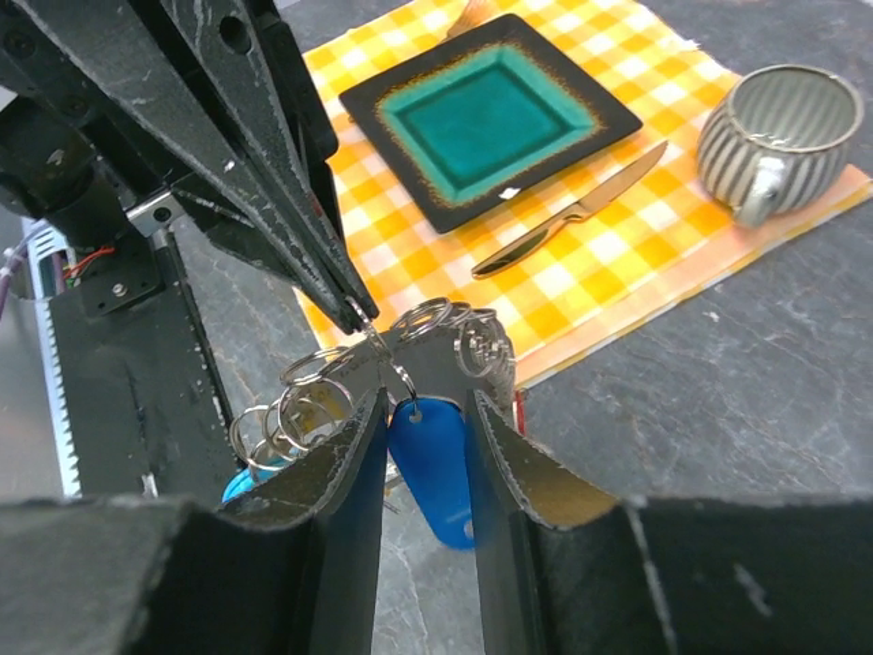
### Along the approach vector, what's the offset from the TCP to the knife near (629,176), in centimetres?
31.0 centimetres

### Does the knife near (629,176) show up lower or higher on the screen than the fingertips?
Higher

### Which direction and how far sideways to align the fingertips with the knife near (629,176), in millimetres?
Right: 171 millimetres

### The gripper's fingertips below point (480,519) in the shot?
No

